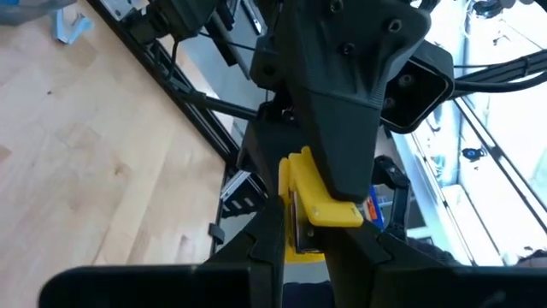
Would you say pixel 455,36 sits under 90 inches away from the camera? Return a boolean. False
What's nearer the camera in this picture, pixel 52,97 or pixel 153,75? pixel 52,97
Given 34 inches, is pixel 49,81 nearer the camera than that? Return a boolean. True
